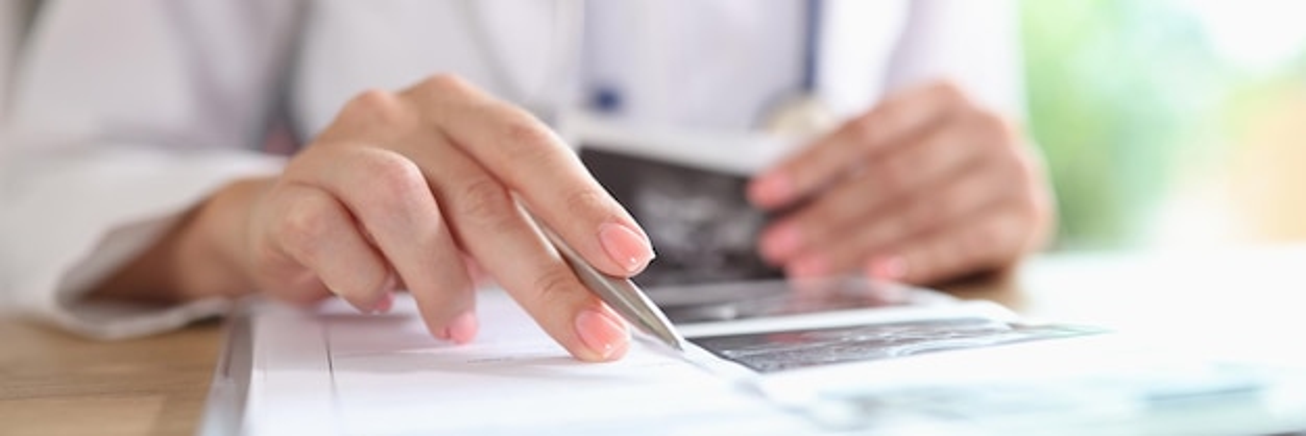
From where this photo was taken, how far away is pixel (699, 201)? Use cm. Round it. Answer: approximately 73 cm
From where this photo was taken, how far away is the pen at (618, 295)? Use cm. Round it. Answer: approximately 51 cm
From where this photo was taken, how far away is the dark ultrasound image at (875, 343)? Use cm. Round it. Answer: approximately 50 cm
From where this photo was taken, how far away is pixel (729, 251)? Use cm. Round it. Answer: approximately 73 cm
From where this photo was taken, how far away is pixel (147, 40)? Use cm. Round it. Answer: approximately 74 cm
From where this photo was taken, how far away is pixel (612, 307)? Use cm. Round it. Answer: approximately 51 cm
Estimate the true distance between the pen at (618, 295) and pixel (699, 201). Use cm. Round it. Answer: approximately 23 cm
